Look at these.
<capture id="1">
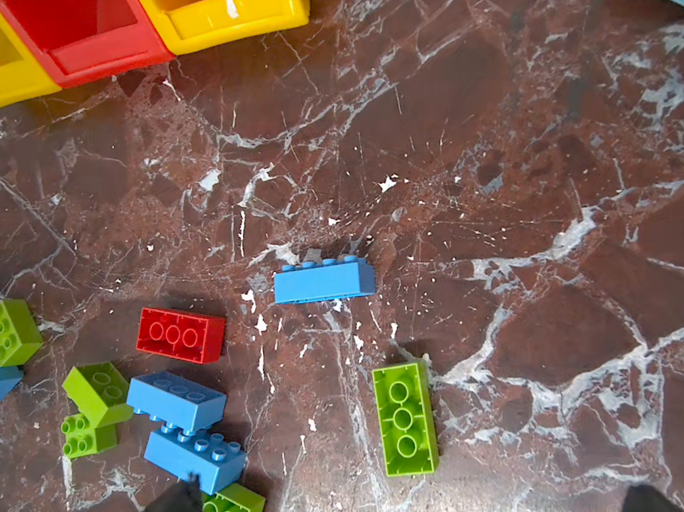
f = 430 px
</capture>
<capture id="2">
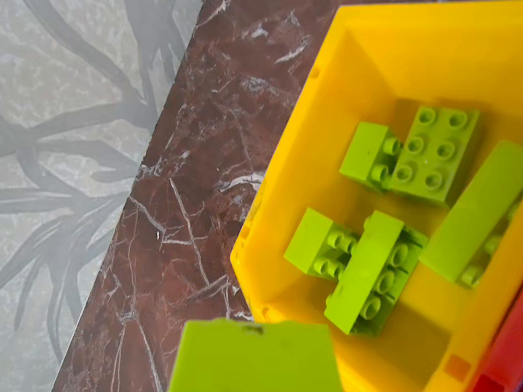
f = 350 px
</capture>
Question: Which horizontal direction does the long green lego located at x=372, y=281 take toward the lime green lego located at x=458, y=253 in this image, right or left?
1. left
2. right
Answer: 2

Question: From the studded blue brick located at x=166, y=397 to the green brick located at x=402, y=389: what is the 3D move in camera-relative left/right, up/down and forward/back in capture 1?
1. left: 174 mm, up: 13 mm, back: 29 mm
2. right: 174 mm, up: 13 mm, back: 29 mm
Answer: 2

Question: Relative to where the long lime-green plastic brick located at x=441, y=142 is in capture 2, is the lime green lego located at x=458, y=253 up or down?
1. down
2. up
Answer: 1

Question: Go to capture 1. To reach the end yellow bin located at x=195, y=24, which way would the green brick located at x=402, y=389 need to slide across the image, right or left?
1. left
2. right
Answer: 1

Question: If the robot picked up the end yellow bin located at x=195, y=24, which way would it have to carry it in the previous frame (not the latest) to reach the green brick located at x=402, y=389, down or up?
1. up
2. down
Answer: 2

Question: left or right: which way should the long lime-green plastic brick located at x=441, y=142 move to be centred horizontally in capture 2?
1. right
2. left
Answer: 2

